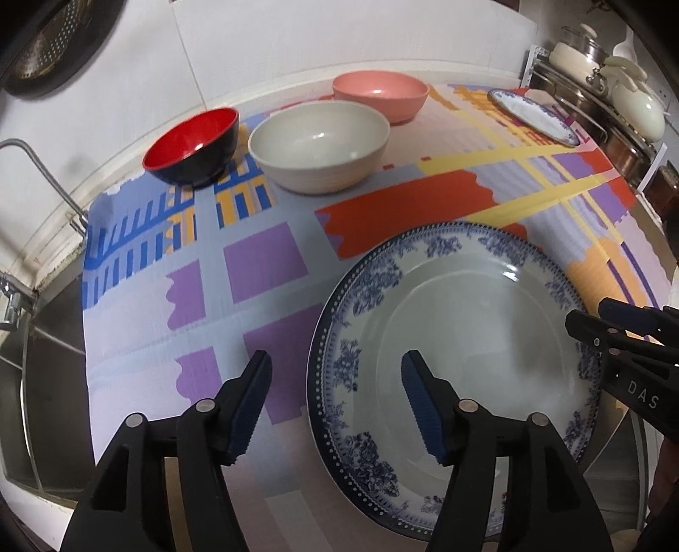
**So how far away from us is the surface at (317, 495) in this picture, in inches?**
The camera is separated from the surface at (317, 495) by 4.7 in.

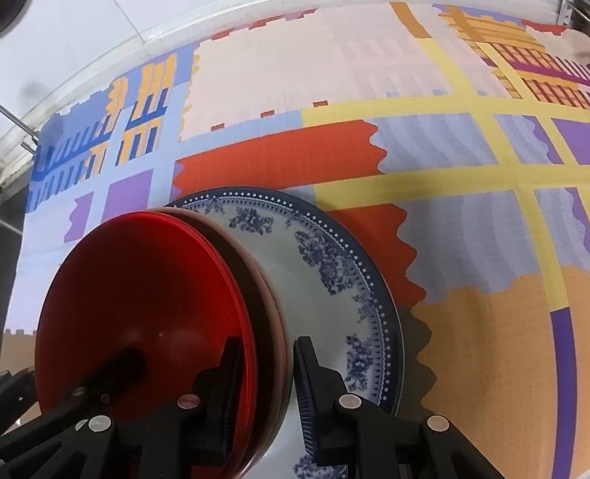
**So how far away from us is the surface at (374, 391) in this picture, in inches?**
The camera is separated from the surface at (374, 391) by 4.9 in.

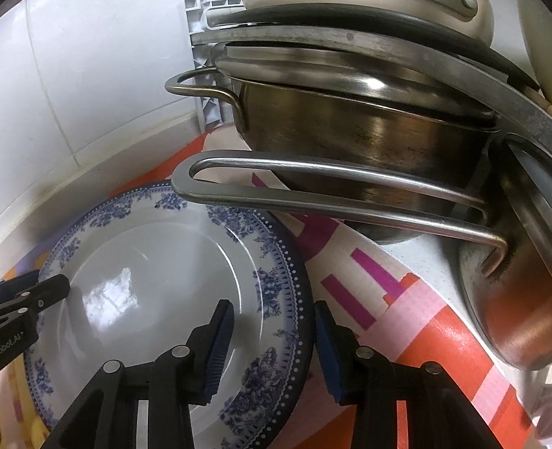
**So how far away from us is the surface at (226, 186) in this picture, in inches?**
The camera is separated from the surface at (226, 186) by 3.3 in.

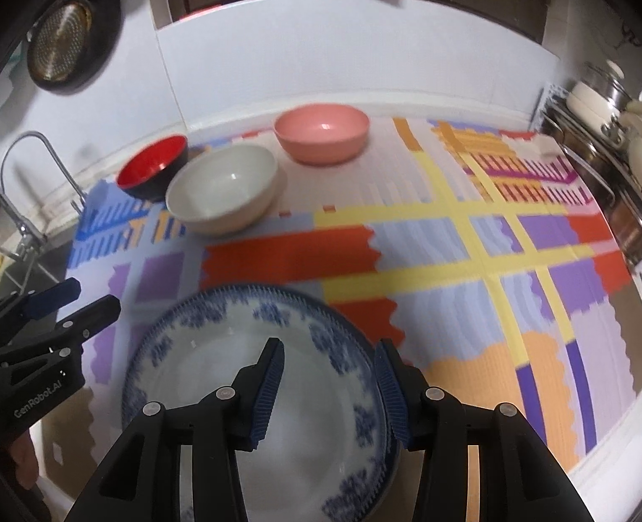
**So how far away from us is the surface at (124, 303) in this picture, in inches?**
The camera is separated from the surface at (124, 303) by 8.8 in.

